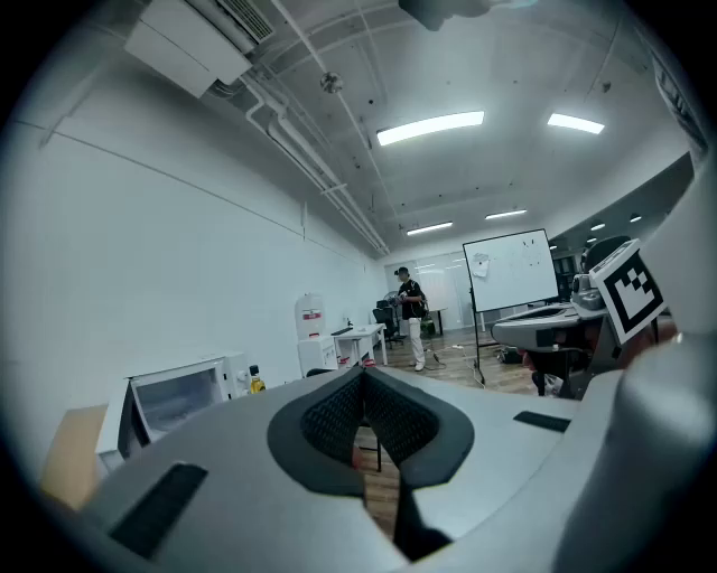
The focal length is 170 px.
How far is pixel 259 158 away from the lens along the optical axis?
1.491 metres

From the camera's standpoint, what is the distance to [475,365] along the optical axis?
2015 mm

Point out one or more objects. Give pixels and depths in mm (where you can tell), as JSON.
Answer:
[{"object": "water dispenser", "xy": [309, 331]}, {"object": "person", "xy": [413, 318], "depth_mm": 2616}, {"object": "microwave", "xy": [175, 397]}, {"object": "whiteboard", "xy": [510, 270], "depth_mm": 1734}, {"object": "bottle", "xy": [257, 379], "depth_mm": 517}]

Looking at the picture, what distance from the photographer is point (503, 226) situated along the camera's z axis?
4048 millimetres

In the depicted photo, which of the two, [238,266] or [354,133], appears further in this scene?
[354,133]

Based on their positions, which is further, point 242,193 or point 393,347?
point 393,347

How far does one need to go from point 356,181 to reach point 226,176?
2.650 m

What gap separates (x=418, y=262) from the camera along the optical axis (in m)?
5.032

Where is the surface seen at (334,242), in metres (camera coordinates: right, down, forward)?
(-0.473, -0.791, 3.053)

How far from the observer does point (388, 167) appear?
295.4 centimetres

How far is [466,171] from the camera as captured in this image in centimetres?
300.5

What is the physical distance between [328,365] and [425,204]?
4644 mm

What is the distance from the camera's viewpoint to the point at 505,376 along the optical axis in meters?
1.520

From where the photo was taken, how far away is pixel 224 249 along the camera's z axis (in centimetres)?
109.9

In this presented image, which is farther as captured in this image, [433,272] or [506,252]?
[433,272]

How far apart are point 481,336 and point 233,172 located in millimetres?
4962

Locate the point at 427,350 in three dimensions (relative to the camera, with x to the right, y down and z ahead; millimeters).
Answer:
(1373, 1350, 3197)

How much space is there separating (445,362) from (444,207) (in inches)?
162.96
